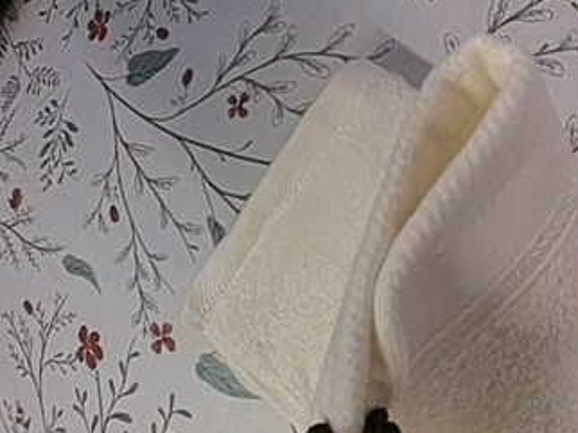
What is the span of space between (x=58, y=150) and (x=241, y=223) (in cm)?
13.8

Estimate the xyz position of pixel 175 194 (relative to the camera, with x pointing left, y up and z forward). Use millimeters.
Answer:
(49, 9, 262)

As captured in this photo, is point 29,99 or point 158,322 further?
point 29,99

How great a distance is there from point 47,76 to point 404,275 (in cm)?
28.9

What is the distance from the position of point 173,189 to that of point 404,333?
0.187m

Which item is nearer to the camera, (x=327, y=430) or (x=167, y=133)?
(x=327, y=430)

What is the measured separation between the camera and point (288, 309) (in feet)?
0.722

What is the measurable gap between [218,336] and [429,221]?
0.153m

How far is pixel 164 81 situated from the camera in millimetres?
274

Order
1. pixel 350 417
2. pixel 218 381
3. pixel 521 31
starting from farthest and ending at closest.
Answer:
pixel 218 381, pixel 521 31, pixel 350 417

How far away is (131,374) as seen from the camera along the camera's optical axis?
262 millimetres

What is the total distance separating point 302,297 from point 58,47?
20.7 cm

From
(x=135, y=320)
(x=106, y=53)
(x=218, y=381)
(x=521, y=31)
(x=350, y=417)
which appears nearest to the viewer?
(x=350, y=417)

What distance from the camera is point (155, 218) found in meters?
0.266

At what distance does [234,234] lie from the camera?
0.733 feet

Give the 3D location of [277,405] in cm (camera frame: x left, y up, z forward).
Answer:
(0.5, -6.9, 21.7)

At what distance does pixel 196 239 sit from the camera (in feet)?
0.831

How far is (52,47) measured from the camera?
321mm

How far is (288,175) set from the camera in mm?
213

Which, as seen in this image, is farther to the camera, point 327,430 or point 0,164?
point 0,164

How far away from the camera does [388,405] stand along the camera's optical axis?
9.1 centimetres

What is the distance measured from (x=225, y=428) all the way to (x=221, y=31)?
16.8 centimetres

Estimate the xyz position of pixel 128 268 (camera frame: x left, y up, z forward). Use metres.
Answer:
(0.072, -0.024, 0.270)
